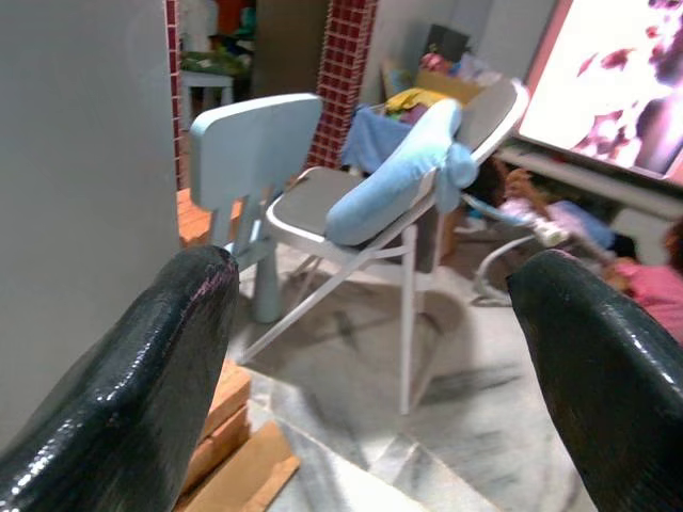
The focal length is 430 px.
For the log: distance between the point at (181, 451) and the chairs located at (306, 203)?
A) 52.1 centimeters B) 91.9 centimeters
B)
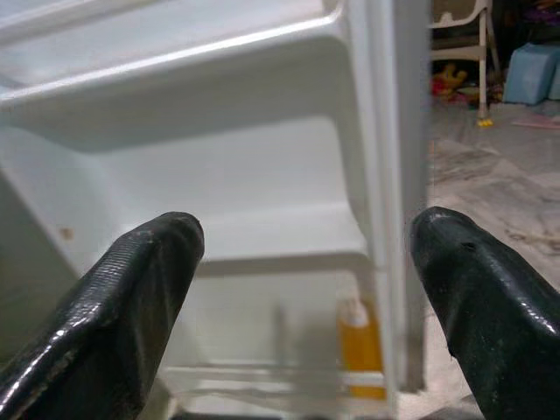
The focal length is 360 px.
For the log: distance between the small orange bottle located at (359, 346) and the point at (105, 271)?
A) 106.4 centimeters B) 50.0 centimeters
B)
